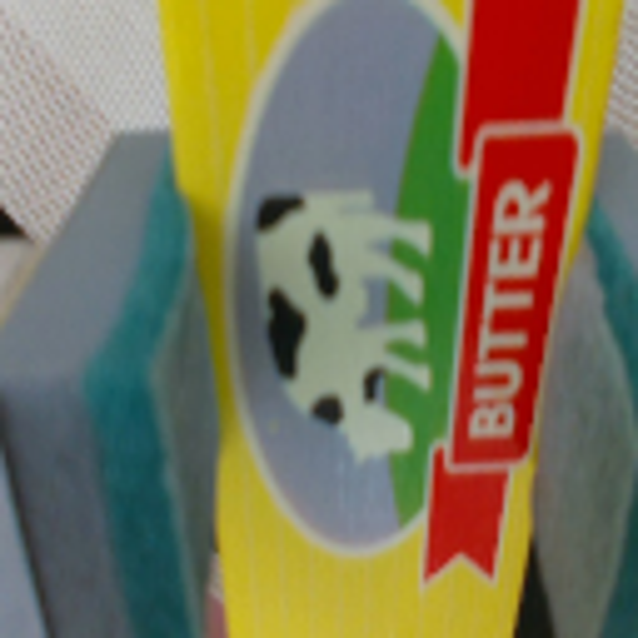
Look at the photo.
[INFO] the spot at pixel (500, 97) z distance from camera: 0.052m
